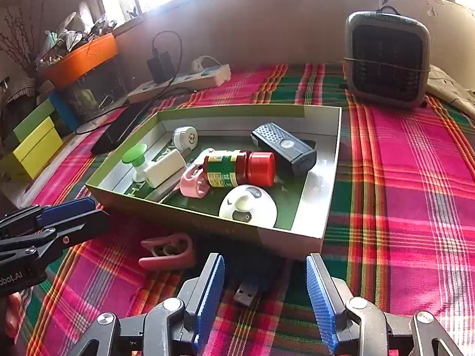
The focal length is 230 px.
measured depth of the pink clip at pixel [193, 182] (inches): 7
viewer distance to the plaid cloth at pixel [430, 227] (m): 0.15
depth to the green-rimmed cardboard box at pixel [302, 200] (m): 0.18
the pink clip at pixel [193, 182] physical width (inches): 1
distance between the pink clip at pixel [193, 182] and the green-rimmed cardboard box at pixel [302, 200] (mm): 91
